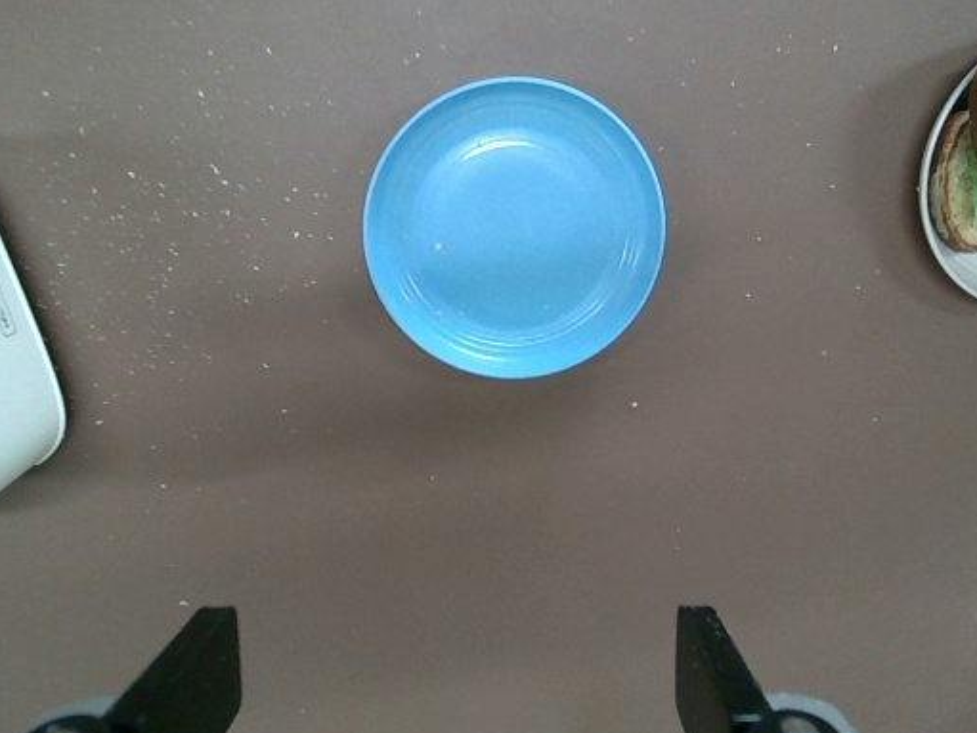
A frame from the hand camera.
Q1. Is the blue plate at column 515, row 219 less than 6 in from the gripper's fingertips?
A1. no

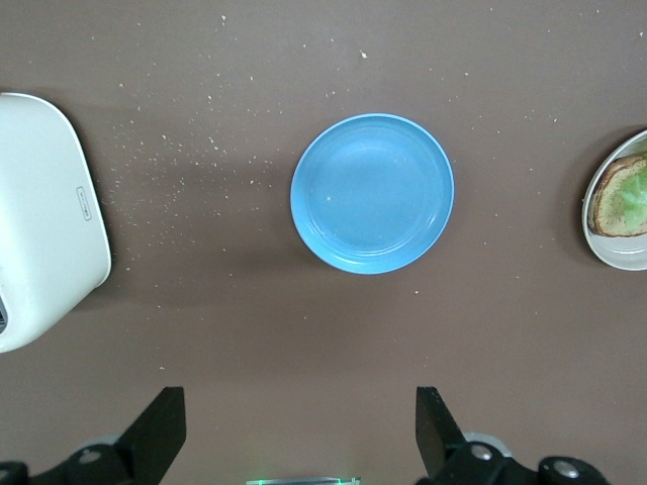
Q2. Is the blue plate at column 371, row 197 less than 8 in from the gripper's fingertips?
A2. no

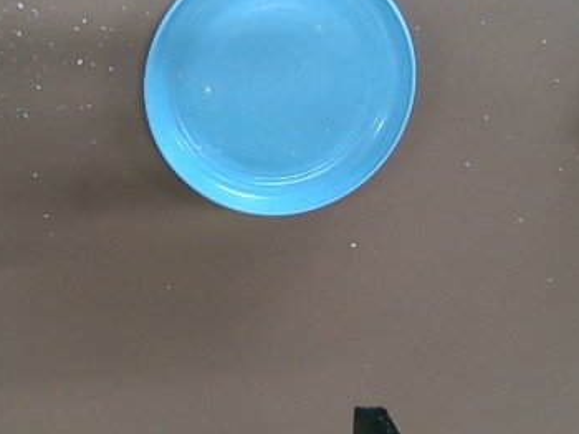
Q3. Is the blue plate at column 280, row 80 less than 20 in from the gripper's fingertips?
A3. yes

